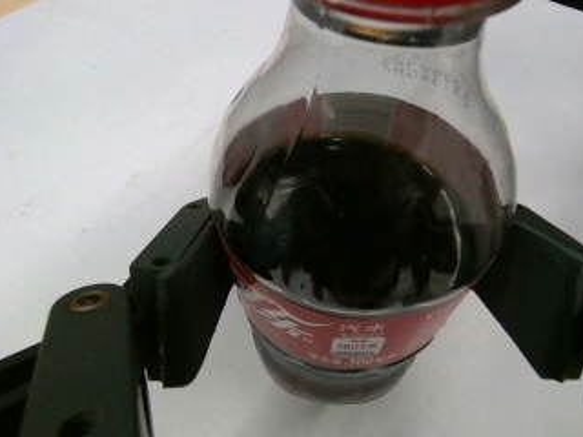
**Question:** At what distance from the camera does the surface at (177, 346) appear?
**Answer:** 7.6 centimetres

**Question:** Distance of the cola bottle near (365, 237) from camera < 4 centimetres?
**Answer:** No

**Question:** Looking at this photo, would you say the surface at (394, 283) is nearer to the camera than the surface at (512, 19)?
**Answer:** Yes

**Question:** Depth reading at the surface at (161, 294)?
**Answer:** 7.2 centimetres

